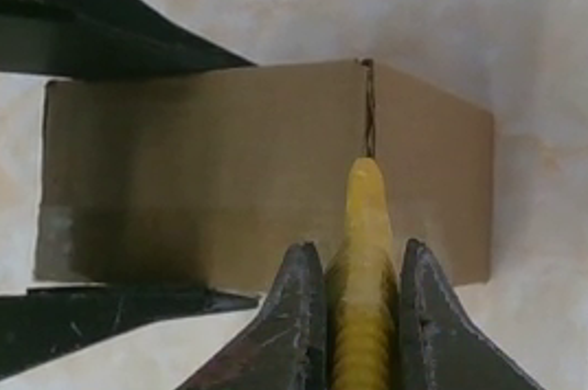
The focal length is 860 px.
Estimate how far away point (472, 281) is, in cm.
28.7
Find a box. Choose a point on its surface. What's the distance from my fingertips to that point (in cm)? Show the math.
Where the fingertips would meet: at (375, 266), depth ~ 14.9 cm
Box: at (181, 176), depth ~ 23.3 cm
Forward = object depth - fingertip depth = 23.3 - 14.9 = 8.4 cm
Right of the fingertips ~ -5.5 cm
Down from the fingertips ~ -1.3 cm
Distance = sqrt(forward**2 + right**2 + down**2) = sqrt(8.4**2 + (-5.5)**2 + (-1.3)**2) = 10.1 cm
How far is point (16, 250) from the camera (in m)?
0.394
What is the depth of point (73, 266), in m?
0.247
